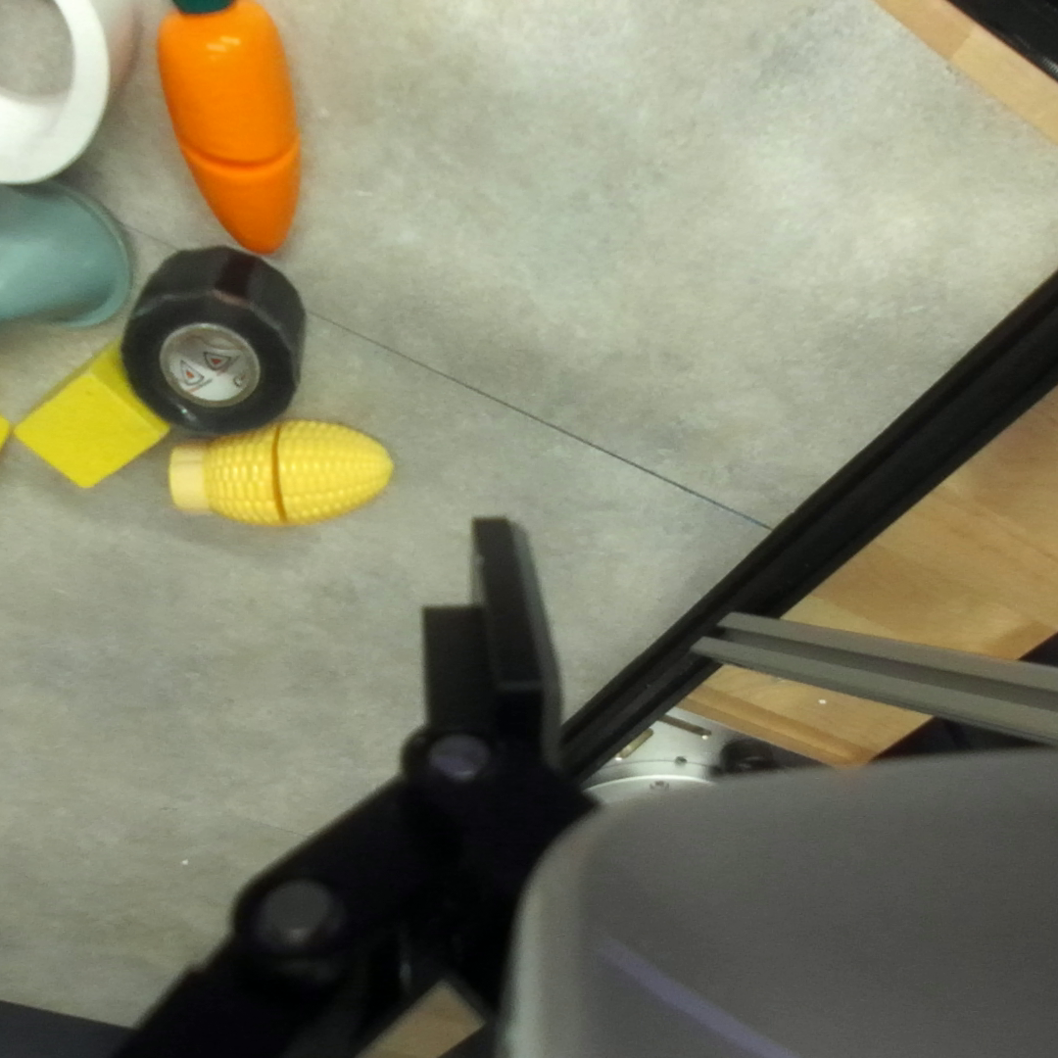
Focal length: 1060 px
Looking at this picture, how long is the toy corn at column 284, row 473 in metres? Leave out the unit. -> 0.079
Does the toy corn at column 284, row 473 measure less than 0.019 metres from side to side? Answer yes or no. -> no
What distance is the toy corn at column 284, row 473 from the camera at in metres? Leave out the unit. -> 0.362
